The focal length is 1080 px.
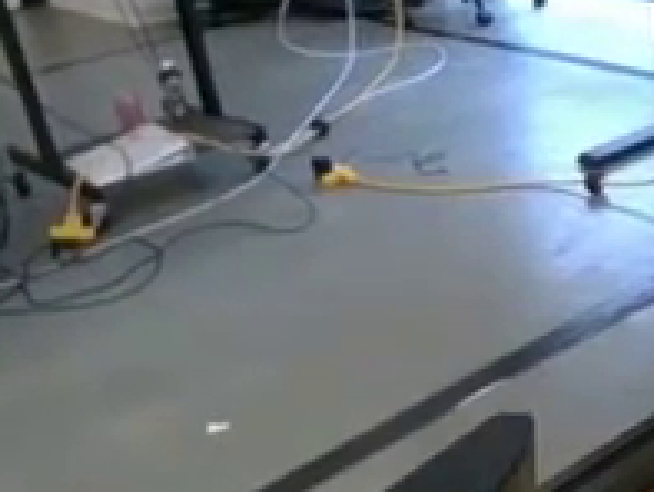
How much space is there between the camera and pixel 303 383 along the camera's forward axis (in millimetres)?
2344

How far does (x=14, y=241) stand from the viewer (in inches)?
135.20

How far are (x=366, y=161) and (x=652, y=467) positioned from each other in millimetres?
3146

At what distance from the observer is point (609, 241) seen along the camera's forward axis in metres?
2.654

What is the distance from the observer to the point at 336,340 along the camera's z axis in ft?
8.141

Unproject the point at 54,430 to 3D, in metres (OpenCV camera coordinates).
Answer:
(-0.532, 0.380, 2.412)

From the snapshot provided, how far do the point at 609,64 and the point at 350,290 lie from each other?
182.5cm

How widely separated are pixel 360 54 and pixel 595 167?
1.778 metres

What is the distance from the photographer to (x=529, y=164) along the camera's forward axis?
3229mm

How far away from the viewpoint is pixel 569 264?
258.2 centimetres

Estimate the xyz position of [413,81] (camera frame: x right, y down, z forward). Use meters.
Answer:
(0.341, -0.628, 4.189)

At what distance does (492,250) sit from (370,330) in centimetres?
43.3

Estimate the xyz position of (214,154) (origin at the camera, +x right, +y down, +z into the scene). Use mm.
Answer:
(-345, -301, 3799)

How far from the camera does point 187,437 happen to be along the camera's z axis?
225.8 centimetres

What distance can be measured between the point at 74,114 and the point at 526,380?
8.047ft

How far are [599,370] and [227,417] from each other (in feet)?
2.482

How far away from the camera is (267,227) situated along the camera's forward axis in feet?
10.458

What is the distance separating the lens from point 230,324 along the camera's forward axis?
2685 mm
